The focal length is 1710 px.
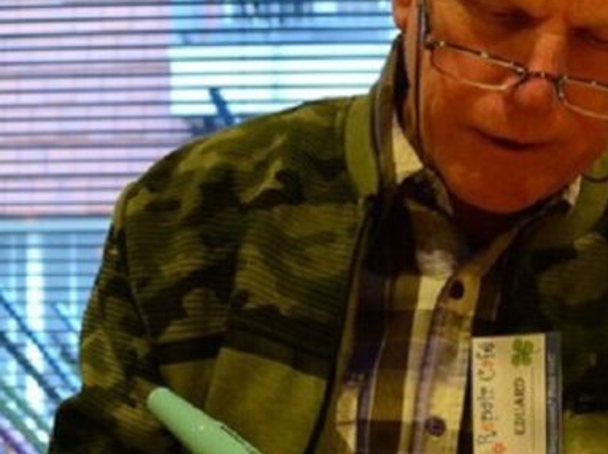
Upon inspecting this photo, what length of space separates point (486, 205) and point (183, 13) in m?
1.66

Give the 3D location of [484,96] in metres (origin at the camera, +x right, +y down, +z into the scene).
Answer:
(0.15, -0.11, 1.41)

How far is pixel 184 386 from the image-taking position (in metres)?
1.51

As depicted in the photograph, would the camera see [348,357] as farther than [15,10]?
No

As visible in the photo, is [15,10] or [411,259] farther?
[15,10]

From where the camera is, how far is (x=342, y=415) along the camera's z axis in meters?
1.51

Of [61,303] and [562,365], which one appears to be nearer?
[562,365]

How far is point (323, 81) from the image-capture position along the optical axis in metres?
3.01

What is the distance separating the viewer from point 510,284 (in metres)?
1.52

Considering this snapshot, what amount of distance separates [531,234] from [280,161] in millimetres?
246

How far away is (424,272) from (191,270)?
8.3 inches

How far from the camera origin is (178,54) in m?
3.06

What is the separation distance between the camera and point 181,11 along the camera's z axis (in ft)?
10.1

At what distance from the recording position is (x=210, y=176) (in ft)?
5.30

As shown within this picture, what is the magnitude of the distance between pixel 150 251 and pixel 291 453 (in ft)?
0.78

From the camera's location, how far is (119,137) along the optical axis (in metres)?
3.05

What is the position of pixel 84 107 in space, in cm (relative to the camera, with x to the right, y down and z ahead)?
(-39, -21, 307)

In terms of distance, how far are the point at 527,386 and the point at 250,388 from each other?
242mm

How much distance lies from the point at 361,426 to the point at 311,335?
0.09 meters

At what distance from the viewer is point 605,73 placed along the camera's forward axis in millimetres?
1424

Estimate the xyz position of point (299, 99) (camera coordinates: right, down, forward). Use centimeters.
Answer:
(-1, -22, 301)
